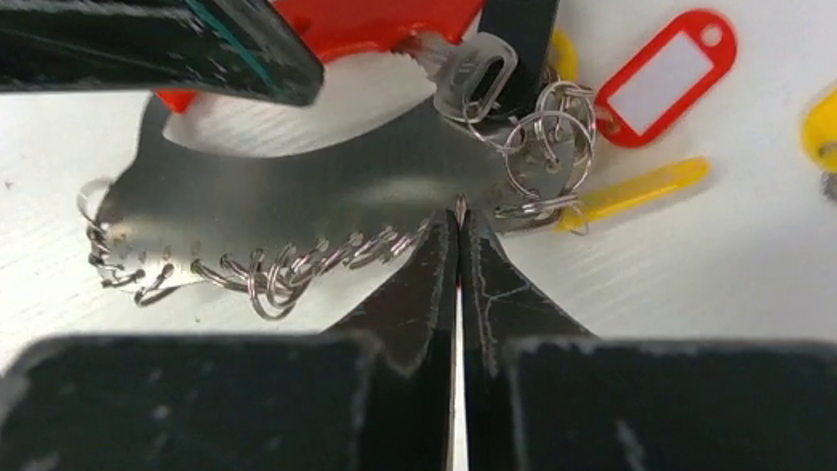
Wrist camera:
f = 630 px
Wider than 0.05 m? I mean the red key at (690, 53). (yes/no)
no
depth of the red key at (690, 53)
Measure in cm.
18.4 cm
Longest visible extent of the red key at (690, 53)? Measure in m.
0.048 m
